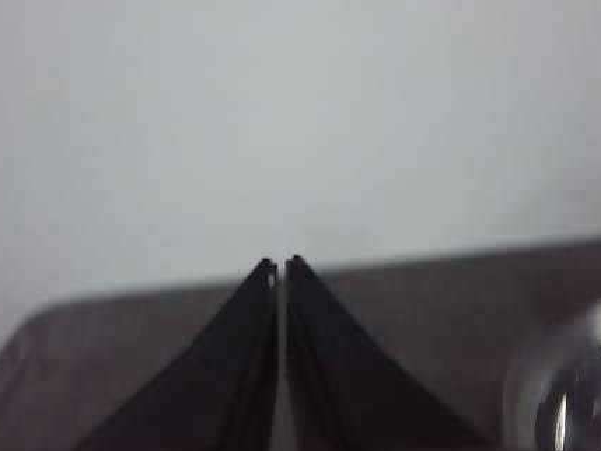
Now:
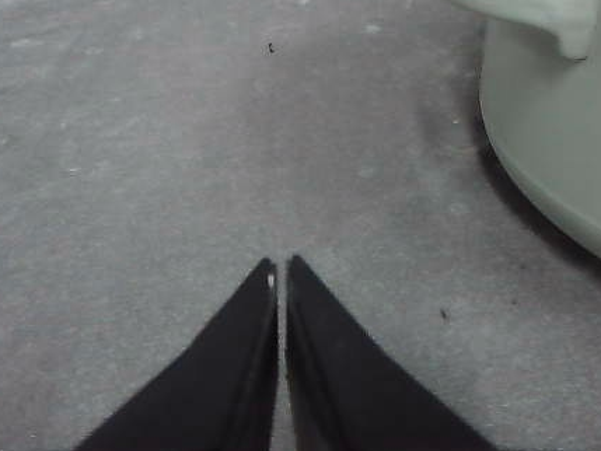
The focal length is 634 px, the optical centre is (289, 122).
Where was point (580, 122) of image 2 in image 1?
out of view
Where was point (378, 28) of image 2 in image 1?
hidden
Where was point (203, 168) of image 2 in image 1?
out of view
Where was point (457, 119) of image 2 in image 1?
out of view
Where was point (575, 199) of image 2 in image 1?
out of view
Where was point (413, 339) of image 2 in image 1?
out of view
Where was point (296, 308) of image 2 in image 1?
on the gripper
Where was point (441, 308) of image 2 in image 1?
out of view
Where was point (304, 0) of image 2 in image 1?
hidden
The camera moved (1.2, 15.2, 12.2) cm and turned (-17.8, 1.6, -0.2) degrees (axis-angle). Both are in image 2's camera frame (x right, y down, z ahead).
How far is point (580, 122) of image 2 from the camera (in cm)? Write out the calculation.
In image 1: out of view, so can't triangulate
Depth by eye ≈ 22.4 cm
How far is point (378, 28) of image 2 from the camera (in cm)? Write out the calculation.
In image 1: hidden, so can't triangulate
Depth by eye ≈ 48.1 cm
